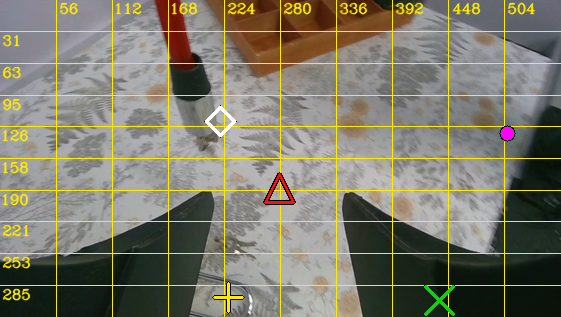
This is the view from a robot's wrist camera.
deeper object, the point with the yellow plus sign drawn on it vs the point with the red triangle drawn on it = The point with the red triangle drawn on it.
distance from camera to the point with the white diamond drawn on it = 17 inches.
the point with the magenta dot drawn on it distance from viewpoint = 18 inches.
